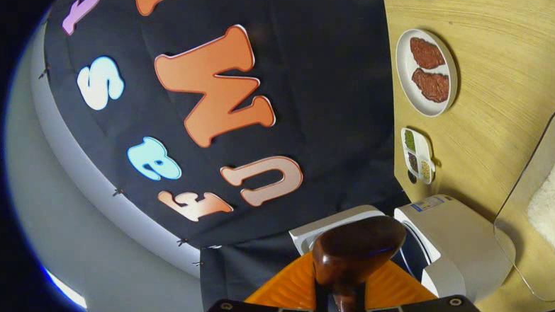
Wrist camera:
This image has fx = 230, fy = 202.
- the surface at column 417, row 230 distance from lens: 327 millimetres
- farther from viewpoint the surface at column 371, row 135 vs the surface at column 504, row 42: The surface at column 371, row 135
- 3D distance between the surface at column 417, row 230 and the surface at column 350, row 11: 645 millimetres
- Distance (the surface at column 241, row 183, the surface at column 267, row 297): 855 millimetres
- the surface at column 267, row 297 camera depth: 83 millimetres
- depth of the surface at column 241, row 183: 924 millimetres
